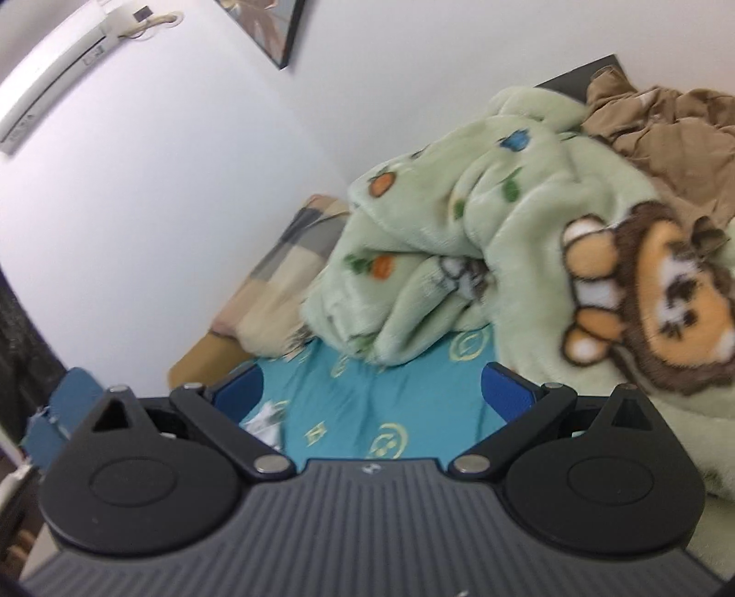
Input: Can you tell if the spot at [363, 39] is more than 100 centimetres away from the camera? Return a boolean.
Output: False
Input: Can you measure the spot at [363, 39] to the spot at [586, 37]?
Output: Approx. 52.9 centimetres.
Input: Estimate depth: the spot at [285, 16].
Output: Approx. 71.4 centimetres.
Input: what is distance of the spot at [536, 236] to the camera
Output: Approx. 26.8 centimetres.
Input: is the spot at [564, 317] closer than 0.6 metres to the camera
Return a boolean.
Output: True
